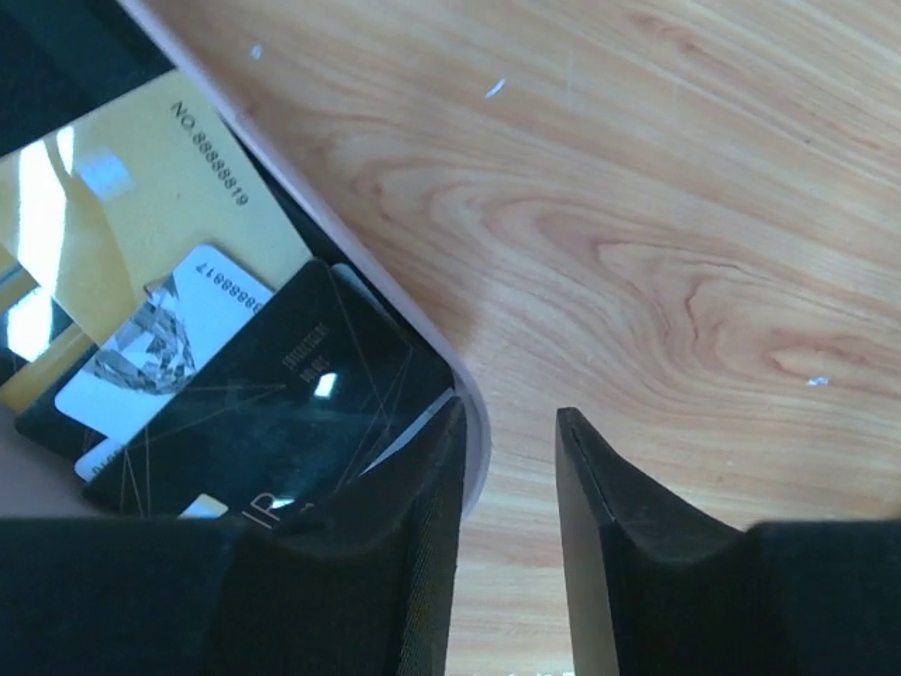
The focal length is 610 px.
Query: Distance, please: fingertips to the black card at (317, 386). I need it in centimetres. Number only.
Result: 5.5
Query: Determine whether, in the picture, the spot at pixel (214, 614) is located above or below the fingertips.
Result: Below
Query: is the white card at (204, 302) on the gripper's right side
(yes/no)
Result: No
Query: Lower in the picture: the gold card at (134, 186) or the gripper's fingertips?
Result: The gripper's fingertips
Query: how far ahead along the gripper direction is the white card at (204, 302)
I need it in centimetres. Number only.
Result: 2.0
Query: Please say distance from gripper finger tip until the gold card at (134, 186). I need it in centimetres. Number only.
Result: 10.3
